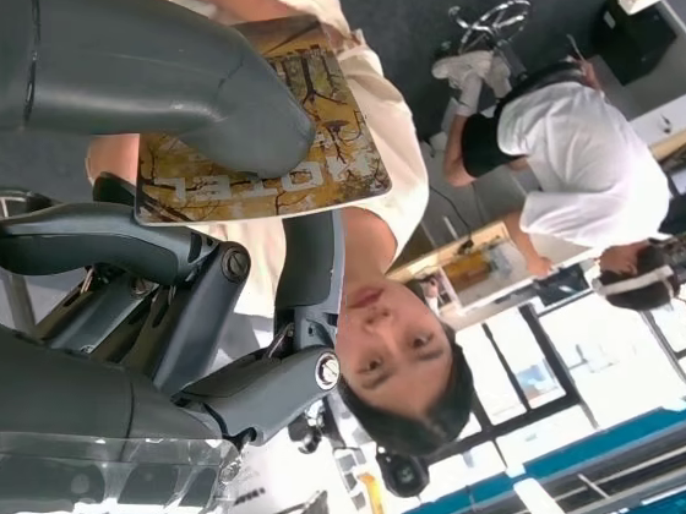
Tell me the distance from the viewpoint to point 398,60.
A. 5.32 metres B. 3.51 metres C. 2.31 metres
C
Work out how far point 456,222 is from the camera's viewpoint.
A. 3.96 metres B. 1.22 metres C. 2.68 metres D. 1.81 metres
C
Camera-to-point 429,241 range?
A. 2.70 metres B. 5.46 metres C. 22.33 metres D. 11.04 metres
A
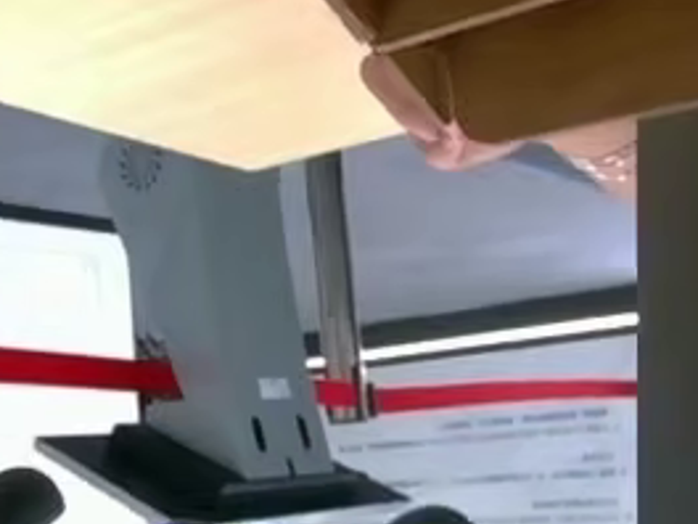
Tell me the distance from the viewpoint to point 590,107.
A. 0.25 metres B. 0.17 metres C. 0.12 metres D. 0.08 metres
A
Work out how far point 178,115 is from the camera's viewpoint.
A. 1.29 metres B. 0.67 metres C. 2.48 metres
B
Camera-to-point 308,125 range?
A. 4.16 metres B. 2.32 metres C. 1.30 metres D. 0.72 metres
D
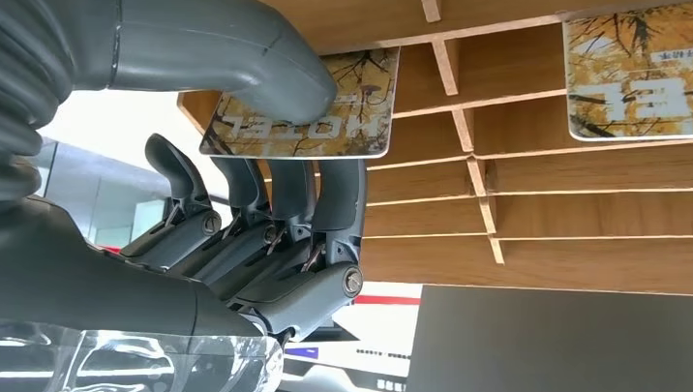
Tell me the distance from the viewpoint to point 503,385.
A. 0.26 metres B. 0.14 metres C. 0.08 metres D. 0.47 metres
A
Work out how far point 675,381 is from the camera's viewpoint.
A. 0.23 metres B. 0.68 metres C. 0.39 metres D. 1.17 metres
A
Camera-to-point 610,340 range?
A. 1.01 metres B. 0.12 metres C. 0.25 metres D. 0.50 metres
C
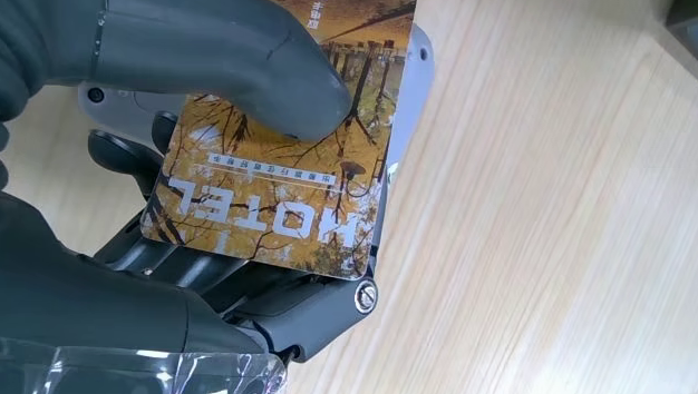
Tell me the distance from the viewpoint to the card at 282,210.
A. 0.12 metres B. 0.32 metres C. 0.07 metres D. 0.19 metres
A
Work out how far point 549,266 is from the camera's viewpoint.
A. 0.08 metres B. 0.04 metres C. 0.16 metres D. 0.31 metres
D
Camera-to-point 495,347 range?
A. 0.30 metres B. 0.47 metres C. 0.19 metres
A
